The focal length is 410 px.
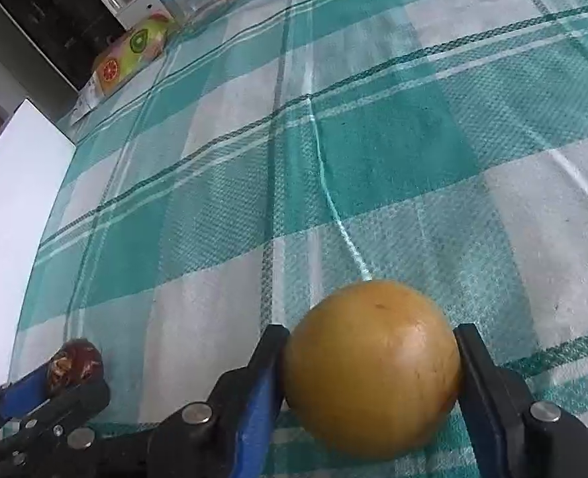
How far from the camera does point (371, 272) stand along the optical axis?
15.0 centimetres

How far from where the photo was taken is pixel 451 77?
18.5 centimetres

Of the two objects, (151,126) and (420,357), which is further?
(151,126)

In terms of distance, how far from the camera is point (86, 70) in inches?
116.38

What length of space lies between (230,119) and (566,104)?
20.9 cm

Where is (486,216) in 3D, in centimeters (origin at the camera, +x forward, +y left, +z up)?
(13.6, -6.9, 0.8)

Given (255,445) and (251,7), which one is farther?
(251,7)

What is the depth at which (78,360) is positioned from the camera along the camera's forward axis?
0.628 feet

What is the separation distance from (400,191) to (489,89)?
70 mm

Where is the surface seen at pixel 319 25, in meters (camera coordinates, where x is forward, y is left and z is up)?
(0.292, -0.015, 0.169)

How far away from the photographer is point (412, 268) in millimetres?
141

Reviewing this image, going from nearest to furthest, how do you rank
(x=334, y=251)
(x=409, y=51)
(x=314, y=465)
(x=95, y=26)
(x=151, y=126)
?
(x=314, y=465) → (x=334, y=251) → (x=409, y=51) → (x=151, y=126) → (x=95, y=26)

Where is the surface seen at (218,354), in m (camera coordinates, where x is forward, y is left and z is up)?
(0.168, 0.033, -0.049)

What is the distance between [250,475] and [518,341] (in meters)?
0.09

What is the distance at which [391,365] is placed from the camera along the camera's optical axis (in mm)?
89

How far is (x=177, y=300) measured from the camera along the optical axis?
0.20 m

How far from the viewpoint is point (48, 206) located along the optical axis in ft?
1.31

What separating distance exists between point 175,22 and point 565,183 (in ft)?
1.73

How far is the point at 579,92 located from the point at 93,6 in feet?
11.25

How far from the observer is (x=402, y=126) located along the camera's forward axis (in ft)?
0.60

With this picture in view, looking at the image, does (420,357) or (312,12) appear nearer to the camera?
(420,357)

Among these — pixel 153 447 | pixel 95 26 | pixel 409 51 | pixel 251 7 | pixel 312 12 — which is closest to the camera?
pixel 153 447

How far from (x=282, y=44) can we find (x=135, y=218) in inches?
6.93
